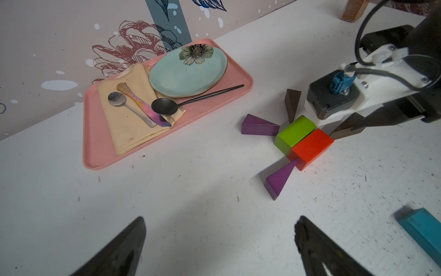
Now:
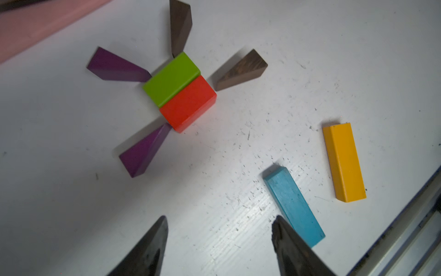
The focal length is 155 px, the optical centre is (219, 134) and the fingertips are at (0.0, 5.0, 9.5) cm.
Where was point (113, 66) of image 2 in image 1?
[257, 123]
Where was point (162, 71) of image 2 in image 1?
[290, 126]
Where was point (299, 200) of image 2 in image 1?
out of view
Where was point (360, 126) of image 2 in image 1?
out of view
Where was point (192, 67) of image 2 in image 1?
[311, 123]
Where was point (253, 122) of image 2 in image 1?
[366, 166]
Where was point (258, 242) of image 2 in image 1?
out of view
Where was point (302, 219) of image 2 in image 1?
out of view
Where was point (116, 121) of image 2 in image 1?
[251, 159]
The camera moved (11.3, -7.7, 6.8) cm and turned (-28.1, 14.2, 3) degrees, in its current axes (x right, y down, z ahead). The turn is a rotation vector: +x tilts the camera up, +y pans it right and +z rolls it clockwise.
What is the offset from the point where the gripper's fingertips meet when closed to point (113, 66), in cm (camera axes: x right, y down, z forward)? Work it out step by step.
In image 1: (257, 123)
Lens distortion: small
With the camera's turn undone = (257, 123) rotated by (28.1, -14.2, -3) degrees = (217, 37)
Parallax in x = 217 − 113 = 104 px
Pixels from centre = 217 − 219 = -2 px
Depth = (focal length × move right − pixels from centre × move ahead) / parallax = (155 × 11.3 − (-2) × 6.8) / 104 = (1751.5 − (-13.6)) / 104 = 1765.1 / 104 = 17.0 cm
Right of the camera ≈ -11.7 cm
Down from the camera ≈ -6.9 cm
From the fingertips = (right, down, depth) − fingertips = (-11.7, -6.9, 17.0) − (0.0, 5.0, 9.5) = (-11.7, -11.9, 7.5) cm
Is that point where the fingertips would close? no
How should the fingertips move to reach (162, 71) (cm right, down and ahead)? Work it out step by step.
In image 1: (290, 126)
Lens distortion: small
With the camera's turn undone = (290, 126) rotated by (28.1, -14.2, -3) degrees = (252, 42)
Parallax in x = 252 − 162 = 90 px
Pixels from centre = 252 − 219 = 33 px
Depth = (focal length × move right − pixels from centre × move ahead) / parallax = (155 × 11.3 − 33 × 6.8) / 90 = (1751.5 − 224.4) / 90 = 1527.1 / 90 = 17.0 cm
Right of the camera ≈ -6.2 cm
Down from the camera ≈ -6.5 cm
From the fingertips = (right, down, depth) − fingertips = (-6.2, -6.5, 17.0) − (0.0, 5.0, 9.5) = (-6.2, -11.5, 7.5) cm
Is that point where the fingertips would close? no
